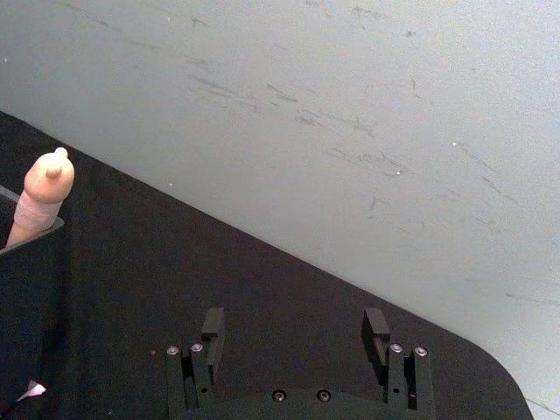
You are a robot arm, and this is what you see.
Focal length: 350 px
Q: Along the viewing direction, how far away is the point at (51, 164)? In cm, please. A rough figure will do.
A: 14 cm or so.
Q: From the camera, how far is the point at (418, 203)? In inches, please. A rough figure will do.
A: The depth is 15 in.
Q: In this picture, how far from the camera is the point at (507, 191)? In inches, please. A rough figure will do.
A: 14 in, roughly.
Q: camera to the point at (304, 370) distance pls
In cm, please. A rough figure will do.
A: The depth is 30 cm.
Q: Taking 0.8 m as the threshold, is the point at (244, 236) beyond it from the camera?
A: no
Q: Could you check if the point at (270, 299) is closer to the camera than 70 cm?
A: yes
